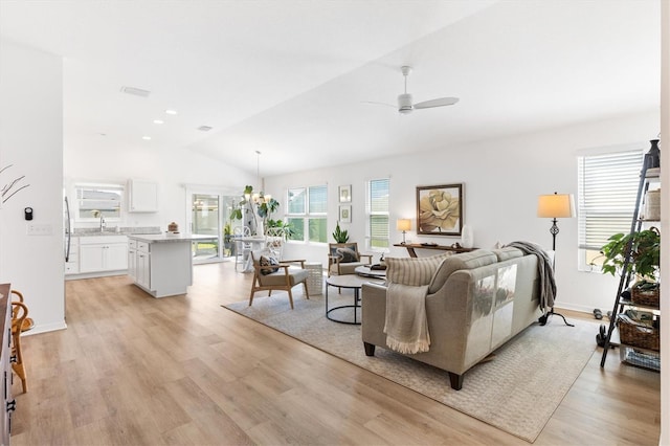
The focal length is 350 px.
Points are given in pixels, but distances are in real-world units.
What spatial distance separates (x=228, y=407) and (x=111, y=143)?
7390 mm

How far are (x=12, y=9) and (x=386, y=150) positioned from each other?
5189 mm

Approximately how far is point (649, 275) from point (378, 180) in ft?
16.0

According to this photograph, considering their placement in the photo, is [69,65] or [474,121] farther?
[474,121]

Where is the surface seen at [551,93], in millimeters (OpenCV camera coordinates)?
(2462, -1473, 3982)

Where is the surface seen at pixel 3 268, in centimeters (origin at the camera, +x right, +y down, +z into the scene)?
(-338, 46, 357)

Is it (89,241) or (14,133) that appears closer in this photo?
(14,133)

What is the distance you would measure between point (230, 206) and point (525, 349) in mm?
8078

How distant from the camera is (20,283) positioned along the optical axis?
3.64m

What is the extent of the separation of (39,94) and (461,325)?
15.5 ft

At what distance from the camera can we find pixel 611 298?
4328mm

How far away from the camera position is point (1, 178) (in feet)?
11.6

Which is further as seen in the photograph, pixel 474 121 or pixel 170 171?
pixel 170 171

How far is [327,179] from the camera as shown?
26.9 feet

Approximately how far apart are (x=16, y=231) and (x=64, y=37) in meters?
2.04

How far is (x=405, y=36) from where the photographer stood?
3.32 m

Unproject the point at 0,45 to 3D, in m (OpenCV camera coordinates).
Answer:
(-3.38, -1.79, 3.53)

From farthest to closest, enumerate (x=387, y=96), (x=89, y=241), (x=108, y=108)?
(x=89, y=241)
(x=108, y=108)
(x=387, y=96)

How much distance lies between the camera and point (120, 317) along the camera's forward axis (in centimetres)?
425

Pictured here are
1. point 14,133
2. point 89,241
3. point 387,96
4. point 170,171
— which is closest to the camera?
point 14,133

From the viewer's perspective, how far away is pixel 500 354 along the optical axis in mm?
3135

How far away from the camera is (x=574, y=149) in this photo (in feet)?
15.1

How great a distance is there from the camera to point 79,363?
2953mm
